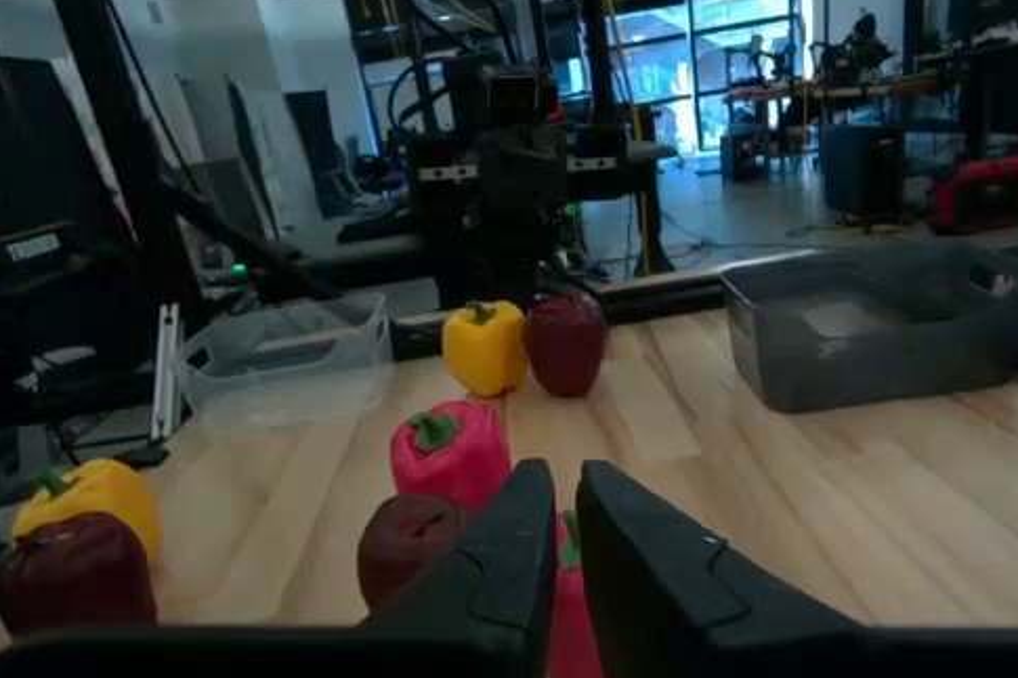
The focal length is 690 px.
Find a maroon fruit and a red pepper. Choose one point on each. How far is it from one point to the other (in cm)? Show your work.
Maroon fruit: at (567, 324), depth ~ 55.9 cm
Red pepper: at (450, 450), depth ~ 38.4 cm
Gap in the image plane ~ 11.7 cm
Depth gap = 55.9 - 38.4 = 17.5 cm
Total distance = sqrt(gap in the image plane**2 + depth gap**2) = sqrt(11.7**2 + 17.5**2) = 21.1 cm
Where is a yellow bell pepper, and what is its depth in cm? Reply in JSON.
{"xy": [101, 485], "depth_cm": 40.6}
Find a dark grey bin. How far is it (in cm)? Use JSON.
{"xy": [861, 294], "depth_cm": 61.7}
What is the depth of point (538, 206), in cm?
52.8
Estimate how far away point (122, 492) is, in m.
0.416
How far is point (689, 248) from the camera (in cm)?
397.3
